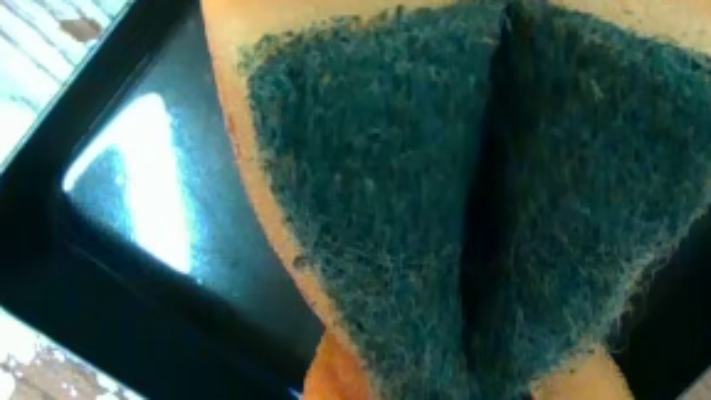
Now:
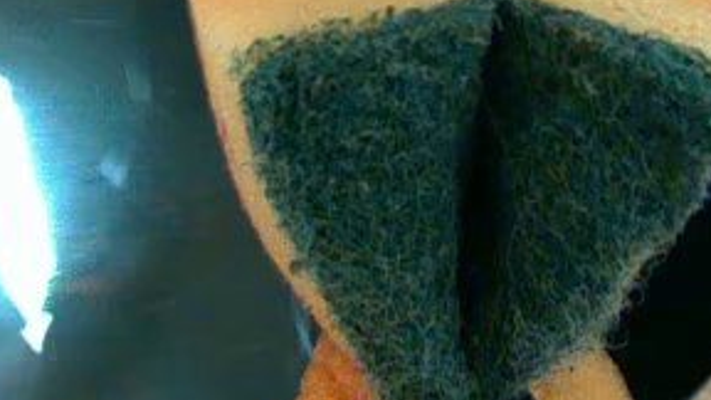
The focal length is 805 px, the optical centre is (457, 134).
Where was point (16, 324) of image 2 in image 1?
hidden
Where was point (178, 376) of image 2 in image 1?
hidden
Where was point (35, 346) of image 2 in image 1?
hidden
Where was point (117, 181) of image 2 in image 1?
hidden
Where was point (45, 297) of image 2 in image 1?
hidden
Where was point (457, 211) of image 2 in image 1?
on the gripper
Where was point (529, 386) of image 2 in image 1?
on the gripper
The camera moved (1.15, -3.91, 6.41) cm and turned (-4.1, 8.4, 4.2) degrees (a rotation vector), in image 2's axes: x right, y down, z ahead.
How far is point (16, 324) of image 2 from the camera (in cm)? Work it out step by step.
Same point in image 1: hidden, so can't triangulate
Depth ≈ 17.8 cm
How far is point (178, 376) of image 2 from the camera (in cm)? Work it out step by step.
Same point in image 1: hidden, so can't triangulate
Depth ≈ 19.3 cm
